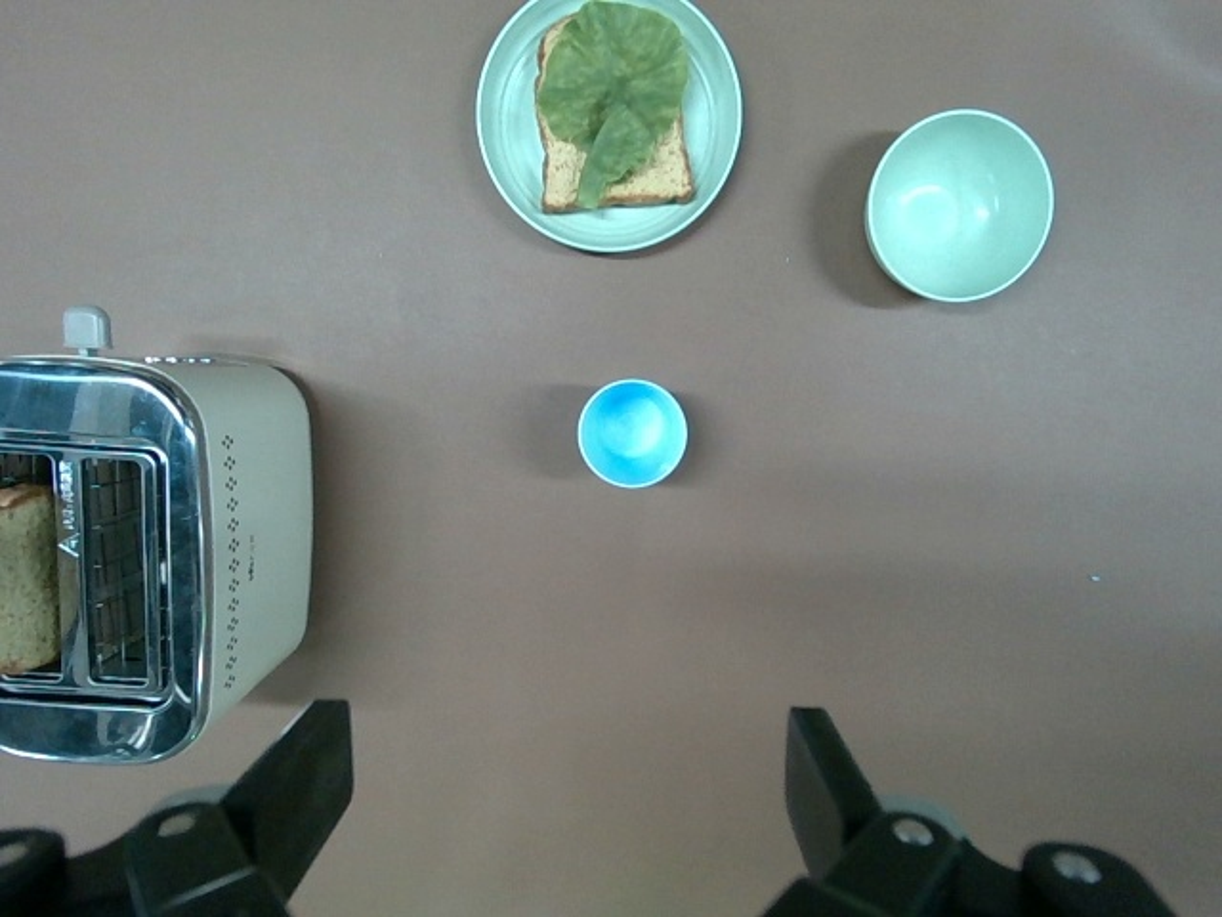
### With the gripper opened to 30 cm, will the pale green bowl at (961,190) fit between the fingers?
yes

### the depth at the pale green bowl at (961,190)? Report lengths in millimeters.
approx. 570 mm

